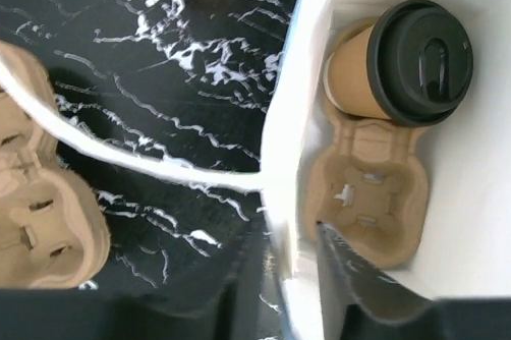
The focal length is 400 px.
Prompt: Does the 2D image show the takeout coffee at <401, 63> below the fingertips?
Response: No.

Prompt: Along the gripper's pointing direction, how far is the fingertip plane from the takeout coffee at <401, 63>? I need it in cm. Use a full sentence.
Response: Measured along the approach axis, the fingertips are short of the takeout coffee at <401, 63> by 14.4 cm.

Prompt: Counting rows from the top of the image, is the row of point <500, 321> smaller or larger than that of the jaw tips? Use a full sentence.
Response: The row number is larger for point <500, 321>.

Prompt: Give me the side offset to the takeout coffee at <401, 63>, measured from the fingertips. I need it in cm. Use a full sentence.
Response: Relative to the jaws, the side-to-side position of the takeout coffee at <401, 63> is 7.1 cm right.

